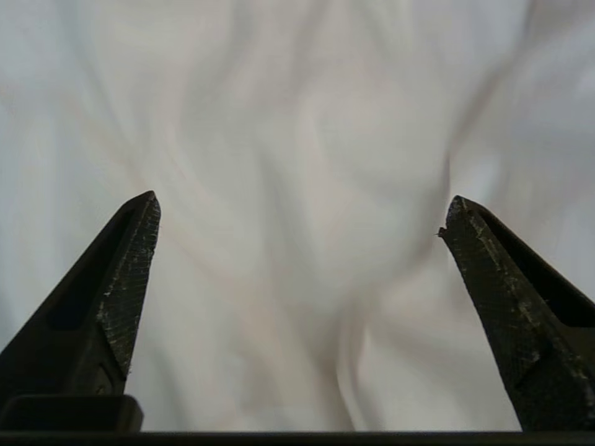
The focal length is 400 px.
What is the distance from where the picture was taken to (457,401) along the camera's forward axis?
193 millimetres

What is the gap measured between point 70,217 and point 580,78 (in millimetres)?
325

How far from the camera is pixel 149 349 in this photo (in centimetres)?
19.8

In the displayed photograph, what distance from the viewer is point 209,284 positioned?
0.219 metres

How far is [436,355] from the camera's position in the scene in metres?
0.190

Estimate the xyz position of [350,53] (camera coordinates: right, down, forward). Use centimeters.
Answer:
(4.5, -14.6, 34.5)

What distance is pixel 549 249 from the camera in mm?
205

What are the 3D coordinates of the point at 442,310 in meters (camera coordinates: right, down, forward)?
(0.073, 0.044, 0.206)

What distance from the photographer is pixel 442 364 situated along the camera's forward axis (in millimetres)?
190

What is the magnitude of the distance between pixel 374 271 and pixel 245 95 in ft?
0.540

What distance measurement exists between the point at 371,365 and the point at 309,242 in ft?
0.283

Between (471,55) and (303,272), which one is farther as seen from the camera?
(471,55)

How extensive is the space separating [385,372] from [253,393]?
67 mm

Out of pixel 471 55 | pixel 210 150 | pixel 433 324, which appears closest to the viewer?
pixel 433 324

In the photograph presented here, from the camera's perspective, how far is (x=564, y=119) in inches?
9.83

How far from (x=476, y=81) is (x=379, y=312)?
0.241m

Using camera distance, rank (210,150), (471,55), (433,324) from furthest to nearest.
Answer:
(471,55) > (210,150) > (433,324)

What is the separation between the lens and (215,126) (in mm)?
282

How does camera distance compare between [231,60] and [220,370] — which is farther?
[231,60]

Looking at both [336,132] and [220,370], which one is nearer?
[220,370]

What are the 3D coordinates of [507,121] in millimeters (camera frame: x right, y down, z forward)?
(139, -68, 272)

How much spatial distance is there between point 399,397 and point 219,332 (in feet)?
0.310

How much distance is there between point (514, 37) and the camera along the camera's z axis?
0.383m
